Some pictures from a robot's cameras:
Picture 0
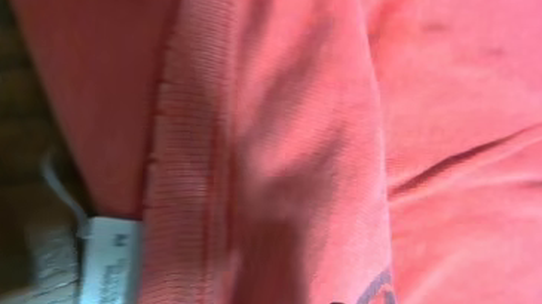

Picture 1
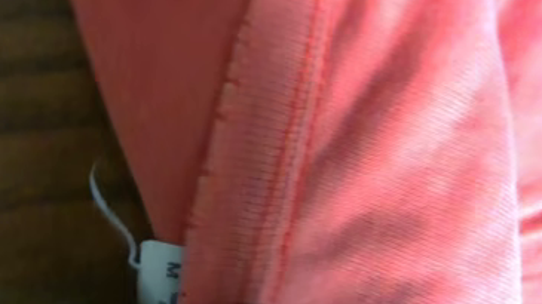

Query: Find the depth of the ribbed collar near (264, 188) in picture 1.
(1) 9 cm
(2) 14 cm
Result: (1) 9 cm
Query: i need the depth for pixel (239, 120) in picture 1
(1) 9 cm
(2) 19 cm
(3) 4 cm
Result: (1) 9 cm
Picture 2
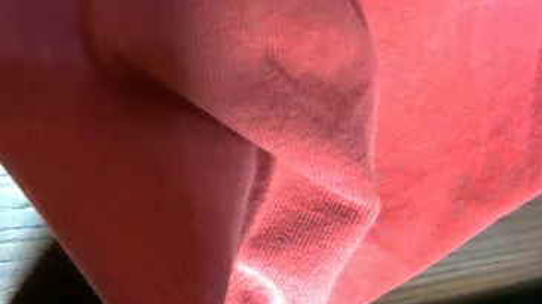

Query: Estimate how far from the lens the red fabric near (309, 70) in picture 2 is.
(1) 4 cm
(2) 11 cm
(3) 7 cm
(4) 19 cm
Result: (2) 11 cm
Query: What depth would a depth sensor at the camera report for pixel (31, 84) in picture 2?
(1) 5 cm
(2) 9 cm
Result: (2) 9 cm
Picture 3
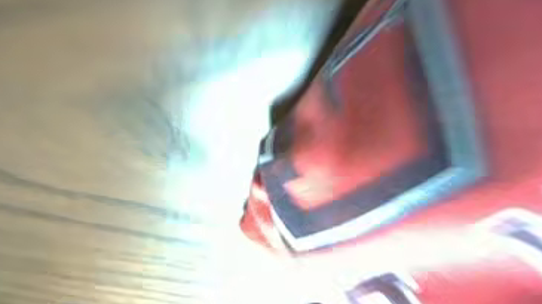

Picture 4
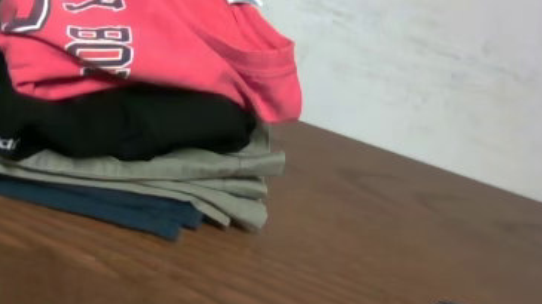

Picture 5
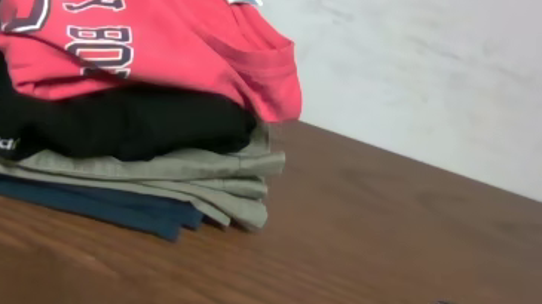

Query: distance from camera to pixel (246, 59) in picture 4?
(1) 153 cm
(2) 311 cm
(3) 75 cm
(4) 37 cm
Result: (4) 37 cm
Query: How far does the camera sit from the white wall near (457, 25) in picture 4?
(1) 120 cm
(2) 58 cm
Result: (2) 58 cm
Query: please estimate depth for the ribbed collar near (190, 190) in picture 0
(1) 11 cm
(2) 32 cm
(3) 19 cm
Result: (1) 11 cm
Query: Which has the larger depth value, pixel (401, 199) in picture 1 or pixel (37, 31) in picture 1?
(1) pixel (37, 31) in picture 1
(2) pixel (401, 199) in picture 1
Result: (2) pixel (401, 199) in picture 1
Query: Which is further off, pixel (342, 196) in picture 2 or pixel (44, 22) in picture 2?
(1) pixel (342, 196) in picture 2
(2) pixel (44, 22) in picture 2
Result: (1) pixel (342, 196) in picture 2
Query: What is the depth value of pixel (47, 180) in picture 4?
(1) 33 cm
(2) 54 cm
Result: (1) 33 cm
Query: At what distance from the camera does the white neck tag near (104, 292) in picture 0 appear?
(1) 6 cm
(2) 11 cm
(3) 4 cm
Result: (2) 11 cm
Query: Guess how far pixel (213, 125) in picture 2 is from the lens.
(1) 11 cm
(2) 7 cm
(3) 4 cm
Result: (1) 11 cm
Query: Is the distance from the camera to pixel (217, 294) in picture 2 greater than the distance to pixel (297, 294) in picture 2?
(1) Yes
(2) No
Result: (2) No
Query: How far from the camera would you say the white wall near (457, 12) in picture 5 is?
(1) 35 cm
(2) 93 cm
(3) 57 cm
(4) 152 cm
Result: (3) 57 cm
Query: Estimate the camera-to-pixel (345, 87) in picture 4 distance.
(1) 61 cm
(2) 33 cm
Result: (1) 61 cm
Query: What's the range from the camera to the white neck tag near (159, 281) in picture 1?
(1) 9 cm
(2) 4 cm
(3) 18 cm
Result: (1) 9 cm
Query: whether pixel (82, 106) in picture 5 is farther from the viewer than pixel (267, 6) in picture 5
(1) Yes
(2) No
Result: (2) No
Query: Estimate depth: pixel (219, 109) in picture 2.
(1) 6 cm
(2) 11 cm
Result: (2) 11 cm
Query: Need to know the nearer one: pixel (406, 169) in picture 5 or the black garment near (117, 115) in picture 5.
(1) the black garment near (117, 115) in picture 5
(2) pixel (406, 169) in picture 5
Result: (1) the black garment near (117, 115) in picture 5
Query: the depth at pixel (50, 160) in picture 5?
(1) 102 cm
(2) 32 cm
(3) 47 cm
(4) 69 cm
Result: (2) 32 cm
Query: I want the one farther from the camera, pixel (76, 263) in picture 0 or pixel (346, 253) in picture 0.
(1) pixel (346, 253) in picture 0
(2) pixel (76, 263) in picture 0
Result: (1) pixel (346, 253) in picture 0
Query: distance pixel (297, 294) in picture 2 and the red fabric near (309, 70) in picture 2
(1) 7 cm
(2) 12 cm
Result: (1) 7 cm
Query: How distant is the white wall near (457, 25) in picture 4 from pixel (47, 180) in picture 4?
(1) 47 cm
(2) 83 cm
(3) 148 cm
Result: (1) 47 cm
